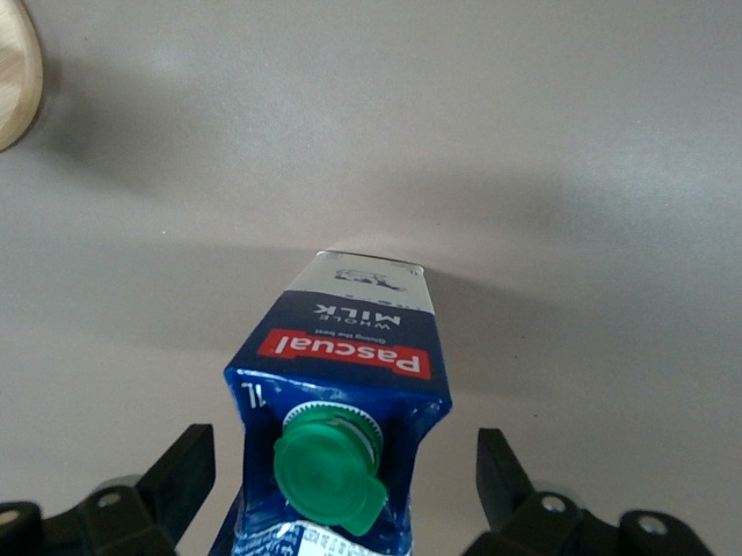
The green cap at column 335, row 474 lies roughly 0.042 m from the fingertips.
